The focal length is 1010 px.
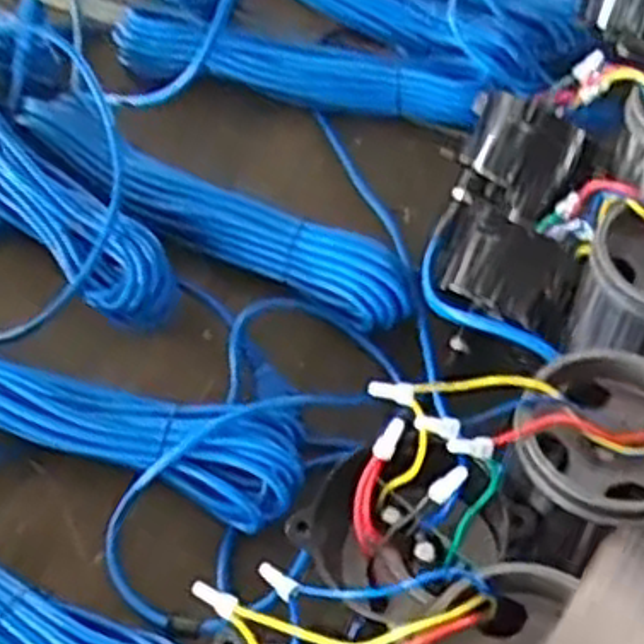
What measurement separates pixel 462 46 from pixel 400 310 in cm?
28.2

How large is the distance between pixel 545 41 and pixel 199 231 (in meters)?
0.379

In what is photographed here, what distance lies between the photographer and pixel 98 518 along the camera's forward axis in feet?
2.173

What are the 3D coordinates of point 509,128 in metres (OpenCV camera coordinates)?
(0.130, -0.134, 0.696)

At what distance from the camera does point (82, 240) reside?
745 millimetres

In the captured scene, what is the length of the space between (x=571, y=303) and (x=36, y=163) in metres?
0.420

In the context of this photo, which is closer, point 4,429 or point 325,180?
point 4,429

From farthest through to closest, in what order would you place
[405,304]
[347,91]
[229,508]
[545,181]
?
[347,91] > [545,181] > [405,304] > [229,508]

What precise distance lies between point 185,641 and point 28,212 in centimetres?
35.5

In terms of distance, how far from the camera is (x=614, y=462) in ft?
1.583

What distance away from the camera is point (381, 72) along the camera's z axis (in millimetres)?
873

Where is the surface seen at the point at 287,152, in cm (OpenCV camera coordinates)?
(-2.9, -14.4, 85.9)

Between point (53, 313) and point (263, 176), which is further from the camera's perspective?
point (263, 176)

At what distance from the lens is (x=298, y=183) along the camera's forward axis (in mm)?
855

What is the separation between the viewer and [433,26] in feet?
2.959

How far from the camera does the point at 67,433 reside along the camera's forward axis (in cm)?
64.9

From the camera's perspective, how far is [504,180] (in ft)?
2.310

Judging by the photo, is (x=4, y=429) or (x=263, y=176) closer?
(x=4, y=429)

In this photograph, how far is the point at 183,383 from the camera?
757 mm

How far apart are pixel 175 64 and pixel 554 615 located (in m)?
0.646

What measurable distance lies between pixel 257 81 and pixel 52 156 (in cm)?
20.1

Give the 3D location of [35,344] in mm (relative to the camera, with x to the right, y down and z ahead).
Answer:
(-207, 16, 739)

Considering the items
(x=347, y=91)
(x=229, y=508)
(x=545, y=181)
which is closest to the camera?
(x=229, y=508)
